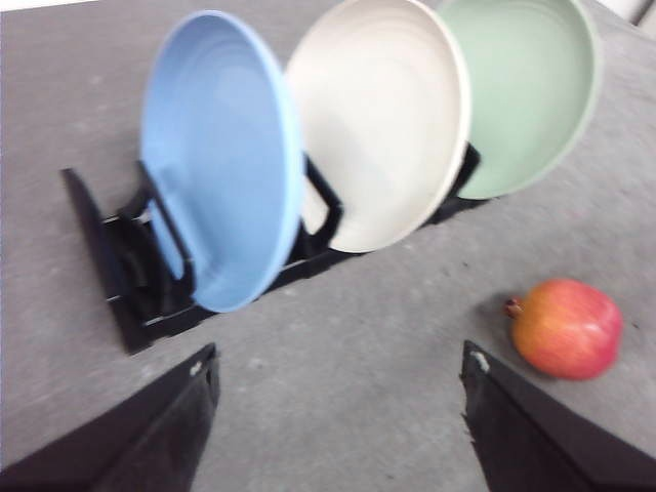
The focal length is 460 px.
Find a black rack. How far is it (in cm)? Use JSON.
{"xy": [154, 306], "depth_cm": 35.0}
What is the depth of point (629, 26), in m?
0.832
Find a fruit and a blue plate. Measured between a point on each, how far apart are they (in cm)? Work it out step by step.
Fruit: at (568, 323), depth ≈ 35.0 cm
Blue plate: at (221, 151), depth ≈ 35.4 cm
Offset in the image plane ≈ 29.1 cm
Depth offset = 35.4 - 35.0 = 0.4 cm
Total distance = √(offset in the image plane² + depth offset²) = √(29.1² + 0.4²) = 29.1 cm
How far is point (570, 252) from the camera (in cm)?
48.6
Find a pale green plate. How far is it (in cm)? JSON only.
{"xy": [531, 53], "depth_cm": 43.3}
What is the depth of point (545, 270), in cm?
46.7
